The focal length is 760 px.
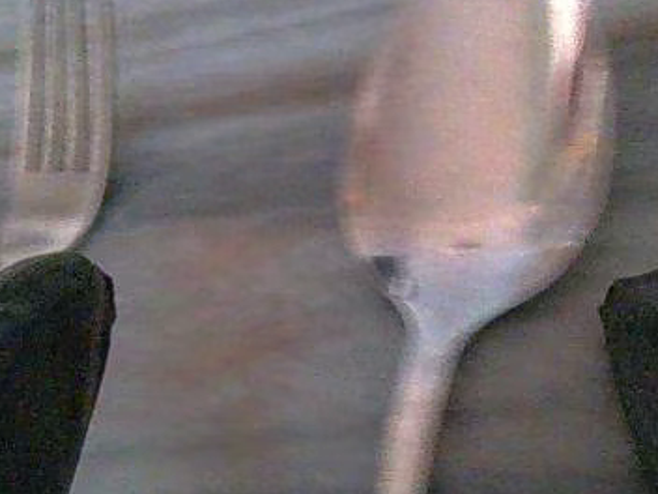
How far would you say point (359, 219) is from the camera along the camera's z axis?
0.118 m

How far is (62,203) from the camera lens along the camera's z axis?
0.471 feet

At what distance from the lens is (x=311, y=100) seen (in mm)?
139

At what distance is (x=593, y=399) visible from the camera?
9.5cm

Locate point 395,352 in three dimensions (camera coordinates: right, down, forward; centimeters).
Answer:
(0.9, 1.5, 10.6)

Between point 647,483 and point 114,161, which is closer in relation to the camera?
point 647,483

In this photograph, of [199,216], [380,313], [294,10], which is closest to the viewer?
[380,313]

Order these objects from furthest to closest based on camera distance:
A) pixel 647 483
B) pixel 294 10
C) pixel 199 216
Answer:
1. pixel 294 10
2. pixel 199 216
3. pixel 647 483

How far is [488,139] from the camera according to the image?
0.114 metres

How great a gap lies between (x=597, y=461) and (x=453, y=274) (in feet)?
0.103

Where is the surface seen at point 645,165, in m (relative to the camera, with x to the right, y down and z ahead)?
(0.046, -0.012, 0.109)

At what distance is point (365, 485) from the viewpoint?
0.097 meters

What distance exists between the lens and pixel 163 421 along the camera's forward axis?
11.1 cm

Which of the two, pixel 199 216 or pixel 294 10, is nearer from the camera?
pixel 199 216

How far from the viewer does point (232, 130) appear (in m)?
0.141

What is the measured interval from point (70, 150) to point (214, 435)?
73 mm

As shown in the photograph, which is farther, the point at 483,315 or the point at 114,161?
the point at 114,161

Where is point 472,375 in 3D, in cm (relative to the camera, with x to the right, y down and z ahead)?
(1.9, 1.7, 10.1)

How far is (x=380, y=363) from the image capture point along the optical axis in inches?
4.15

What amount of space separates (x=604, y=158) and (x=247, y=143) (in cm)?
6.2

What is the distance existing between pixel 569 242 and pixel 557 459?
0.098ft

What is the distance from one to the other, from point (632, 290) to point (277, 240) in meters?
0.056

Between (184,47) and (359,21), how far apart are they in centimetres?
3.9
